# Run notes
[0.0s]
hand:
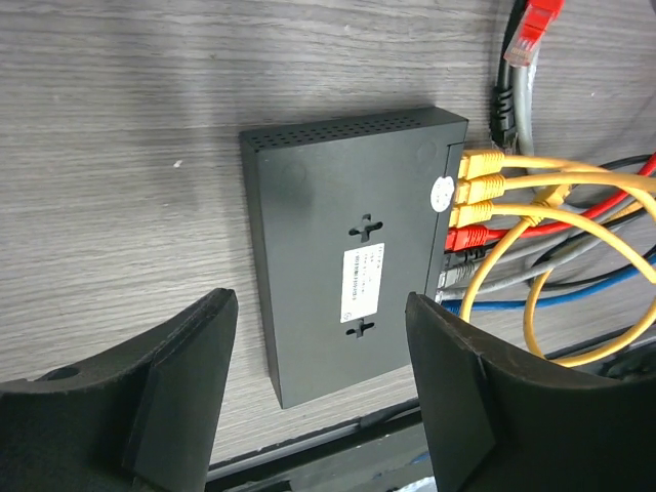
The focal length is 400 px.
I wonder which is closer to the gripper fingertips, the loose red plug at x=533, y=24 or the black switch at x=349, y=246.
black switch
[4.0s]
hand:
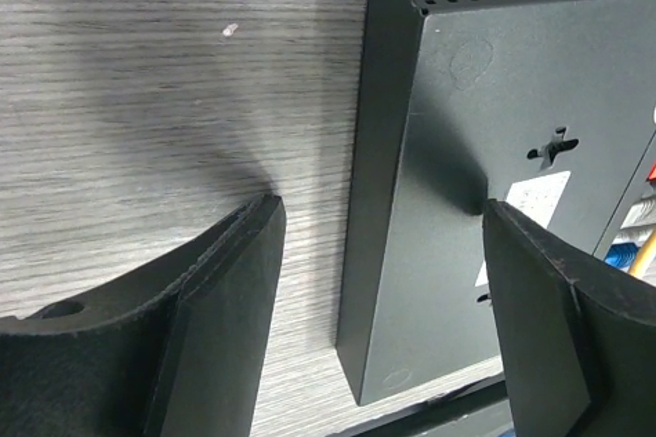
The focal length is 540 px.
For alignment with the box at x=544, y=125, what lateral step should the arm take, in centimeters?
right by 4.2
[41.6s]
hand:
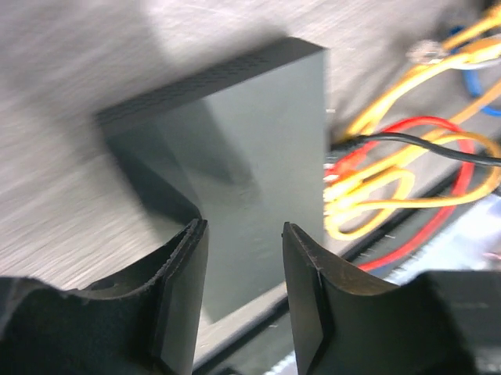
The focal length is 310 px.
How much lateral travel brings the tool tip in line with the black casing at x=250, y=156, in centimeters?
right by 0.3
